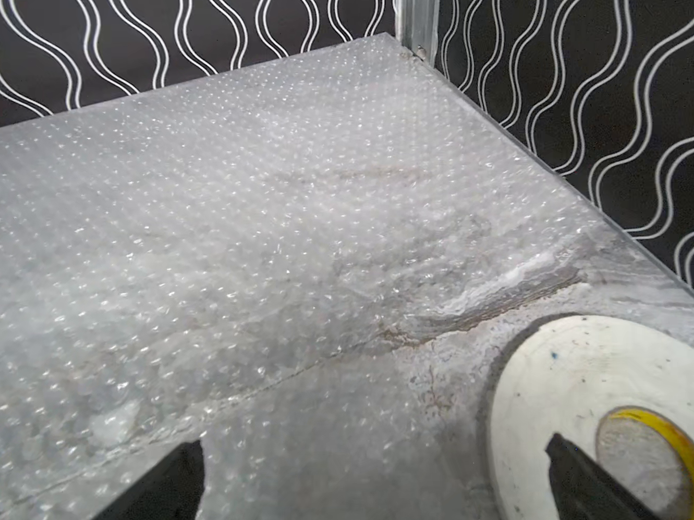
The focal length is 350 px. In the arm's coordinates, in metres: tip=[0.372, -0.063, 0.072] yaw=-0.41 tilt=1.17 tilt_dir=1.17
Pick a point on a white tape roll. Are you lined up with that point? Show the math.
White tape roll: at (570, 381)
Spot straight below the gripper: (386, 504)
Offset right in the image ~ 0.083 m
Offset up in the image ~ 0.044 m
Image right, in the arm's axes = (cos(yaw), sin(yaw)) = (cos(-0.41), sin(-0.41)) = (0.917, -0.399)
Image up, in the arm's axes = (-sin(yaw), cos(yaw)) = (0.399, 0.917)
Move = offset right * image right + offset up * image up = 0.083 * (0.917, -0.399) + 0.044 * (0.399, 0.917) = (0.094, 0.007) m
Target = tip + move = (0.372, -0.063) + (0.094, 0.007) = (0.466, -0.056) m
Distance to move = sqrt(0.094**2 + 0.007**2) = 0.094 m
Lined up (within 0.02 m)? 0.094 >= 0.02, so no
